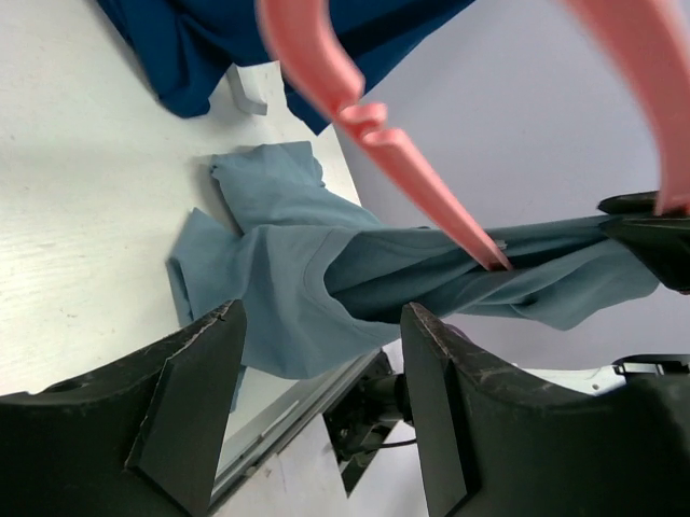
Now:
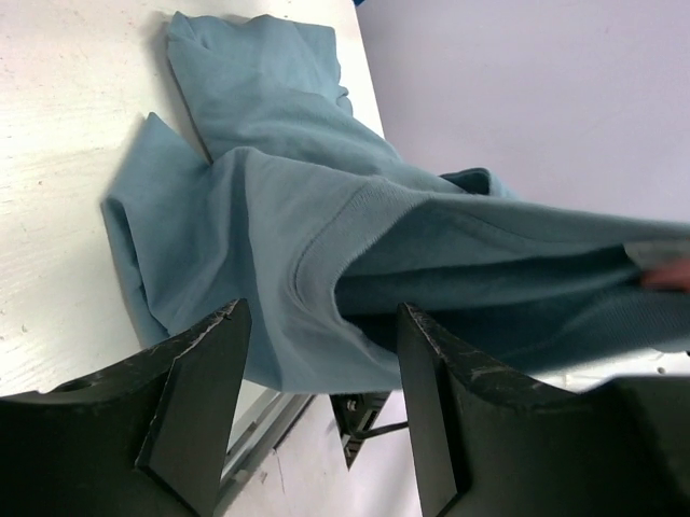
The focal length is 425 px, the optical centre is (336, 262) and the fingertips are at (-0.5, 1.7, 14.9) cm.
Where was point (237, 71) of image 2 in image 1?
[261, 179]
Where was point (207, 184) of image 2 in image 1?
[237, 248]
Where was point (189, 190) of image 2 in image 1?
[224, 252]
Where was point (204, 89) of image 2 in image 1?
[244, 193]
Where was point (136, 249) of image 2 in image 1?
[187, 289]
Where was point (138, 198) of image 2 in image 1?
[188, 258]
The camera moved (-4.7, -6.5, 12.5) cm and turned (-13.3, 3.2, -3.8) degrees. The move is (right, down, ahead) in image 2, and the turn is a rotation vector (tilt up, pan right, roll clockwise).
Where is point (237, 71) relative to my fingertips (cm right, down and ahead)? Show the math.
Match in image 1: (261, 179)
Lens distortion: small
With the camera's turn undone = (261, 179) rotated by (13.3, -3.2, 3.8) degrees = (239, 62)
Shift in y = 62 - 71 = -9 px, too small to triangulate
Estimated depth: about 29.6 cm
Right of the camera = (x - centre x) * depth / focal length = (237 - 336) * 29.6 / 425 = -6.9 cm
Down from the camera = (y - centre y) * depth / focal length = (71 - 262) * 29.6 / 425 = -13.3 cm
From the fingertips = (right, down, depth) - fingertips = (-6.9, -13.3, 29.6) - (-0.5, 1.7, 14.9) = (-6.4, -15.0, 14.7) cm
Between the fingers? no
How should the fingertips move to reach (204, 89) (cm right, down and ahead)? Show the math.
Match in image 1: (244, 193)
Lens distortion: too large to triangulate
Estimated depth: about 28.7 cm
Right of the camera = (x - centre x) * depth / focal length = (204 - 336) * 28.7 / 425 = -8.9 cm
Down from the camera = (y - centre y) * depth / focal length = (89 - 262) * 28.7 / 425 = -11.7 cm
From the fingertips = (right, down, depth) - fingertips = (-8.9, -11.7, 28.7) - (-0.5, 1.7, 14.9) = (-8.4, -13.4, 13.8) cm
Between the fingers? no
